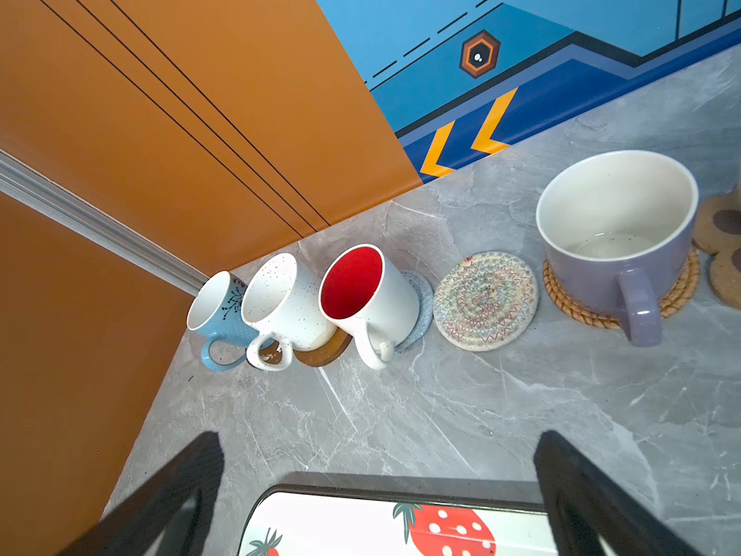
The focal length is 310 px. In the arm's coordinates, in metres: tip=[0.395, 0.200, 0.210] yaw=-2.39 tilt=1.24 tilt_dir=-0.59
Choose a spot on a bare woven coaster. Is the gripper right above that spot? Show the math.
Bare woven coaster: at (484, 300)
Where the gripper would land: (525, 502)
Error right in the picture ≈ 0.003 m
Error up in the picture ≈ 0.159 m
Picture right, in the arm's axes = (cos(yaw), sin(yaw)) = (cos(-2.39), sin(-2.39)) = (-0.731, -0.683)
Picture up, in the arm's axes = (-sin(yaw), cos(yaw)) = (0.683, -0.731)
Move = error right · picture right + error up · picture up = 0.003 · (-0.731, -0.683) + 0.159 · (0.683, -0.731) = (0.106, -0.118) m
New position = tip + move = (0.395, 0.200) + (0.106, -0.118) = (0.501, 0.082) m
Distance to move = √(0.106² + (-0.118)²) = 0.159 m
Lined up (within 0.02 m)? 0.159 ≥ 0.02, so no
